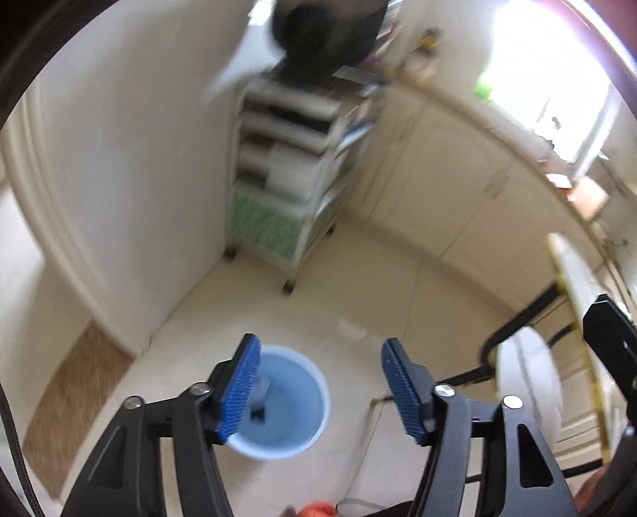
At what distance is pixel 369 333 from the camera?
92.3cm

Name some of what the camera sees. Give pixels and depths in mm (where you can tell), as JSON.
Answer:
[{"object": "white wheeled shelf cart", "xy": [286, 174], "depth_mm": 650}, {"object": "orange slipper", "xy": [317, 509]}, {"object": "light blue bin", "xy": [284, 409], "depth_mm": 621}]

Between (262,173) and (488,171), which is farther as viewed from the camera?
(488,171)

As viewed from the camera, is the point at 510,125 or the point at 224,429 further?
the point at 510,125

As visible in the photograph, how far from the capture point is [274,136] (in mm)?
564

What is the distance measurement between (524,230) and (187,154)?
1.323 meters

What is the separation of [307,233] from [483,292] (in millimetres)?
1052

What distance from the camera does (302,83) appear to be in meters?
0.461

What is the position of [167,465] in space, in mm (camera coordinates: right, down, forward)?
(-447, 549, 462)

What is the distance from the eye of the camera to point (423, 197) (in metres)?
1.022

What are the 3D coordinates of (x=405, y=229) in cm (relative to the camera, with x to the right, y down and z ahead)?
(41.0, -22.9, 117.3)

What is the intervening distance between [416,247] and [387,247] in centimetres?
15.0

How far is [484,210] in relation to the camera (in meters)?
0.925

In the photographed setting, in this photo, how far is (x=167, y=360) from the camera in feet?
2.178

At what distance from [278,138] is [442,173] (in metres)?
0.707

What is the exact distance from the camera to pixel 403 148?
90.9 centimetres

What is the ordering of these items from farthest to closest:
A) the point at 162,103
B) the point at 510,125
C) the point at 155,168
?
the point at 510,125
the point at 155,168
the point at 162,103

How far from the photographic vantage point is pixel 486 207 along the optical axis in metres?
0.914
